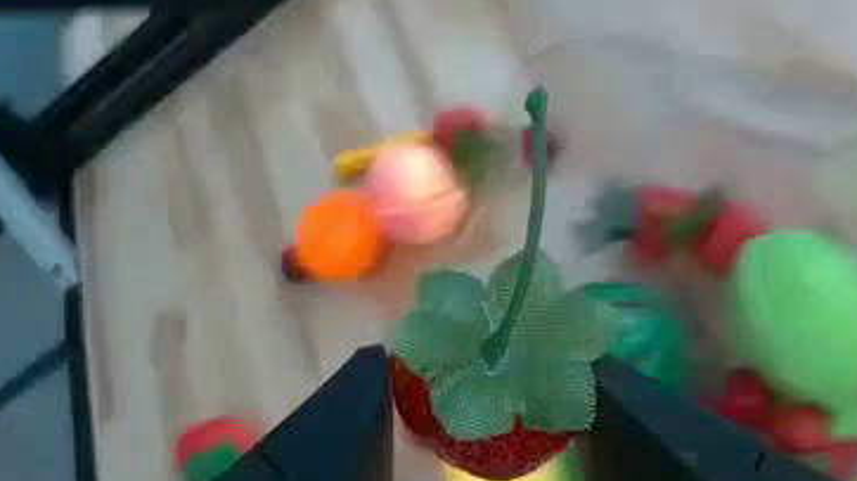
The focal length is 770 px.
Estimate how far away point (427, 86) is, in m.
0.474
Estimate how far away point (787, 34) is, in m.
0.365
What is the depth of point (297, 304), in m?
0.465
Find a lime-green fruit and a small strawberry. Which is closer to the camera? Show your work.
Lime-green fruit: at (803, 290), depth ≈ 27.8 cm
Small strawberry: at (498, 347), depth ≈ 9.3 cm
Compare the depths: 9.3 < 27.8
Closer to the camera: small strawberry
